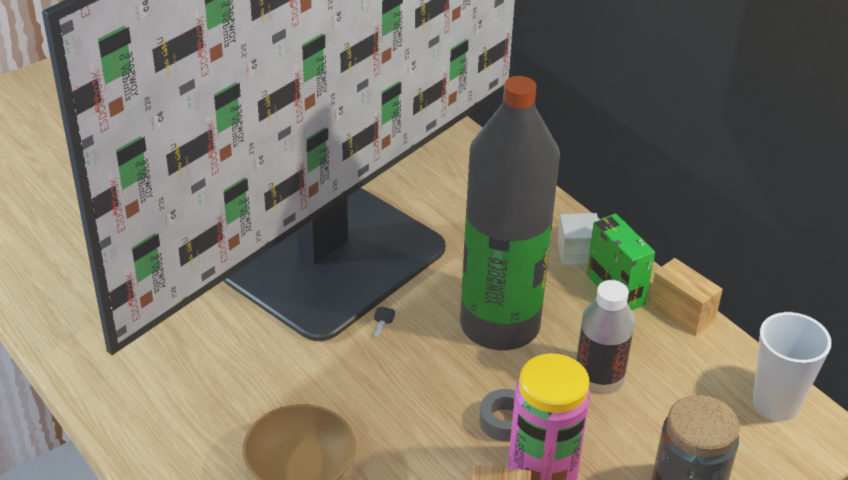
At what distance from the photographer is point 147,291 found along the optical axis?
129.0cm

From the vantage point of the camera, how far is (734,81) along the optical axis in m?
1.77

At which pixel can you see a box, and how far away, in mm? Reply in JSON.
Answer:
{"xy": [620, 258], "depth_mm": 1444}

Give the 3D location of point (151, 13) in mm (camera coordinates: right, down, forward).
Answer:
(-228, -189, 1126)

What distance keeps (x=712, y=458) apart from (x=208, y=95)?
56.3 centimetres

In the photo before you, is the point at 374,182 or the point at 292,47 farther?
the point at 374,182

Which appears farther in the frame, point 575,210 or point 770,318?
point 575,210

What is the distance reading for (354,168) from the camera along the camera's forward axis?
1.47 m

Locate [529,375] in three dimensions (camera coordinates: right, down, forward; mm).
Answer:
(95, 123, 1220)

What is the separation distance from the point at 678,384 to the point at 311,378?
381 mm

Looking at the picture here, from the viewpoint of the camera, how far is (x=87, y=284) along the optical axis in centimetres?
149.4

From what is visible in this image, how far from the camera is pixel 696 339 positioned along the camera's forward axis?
1451mm

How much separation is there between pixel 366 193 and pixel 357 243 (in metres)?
0.09

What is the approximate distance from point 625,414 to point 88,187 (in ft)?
1.90

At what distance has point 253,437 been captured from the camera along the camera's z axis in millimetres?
1307

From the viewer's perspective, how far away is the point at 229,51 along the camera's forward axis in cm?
122.3

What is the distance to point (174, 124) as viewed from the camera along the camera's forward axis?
3.973 ft

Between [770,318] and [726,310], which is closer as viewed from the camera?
[770,318]
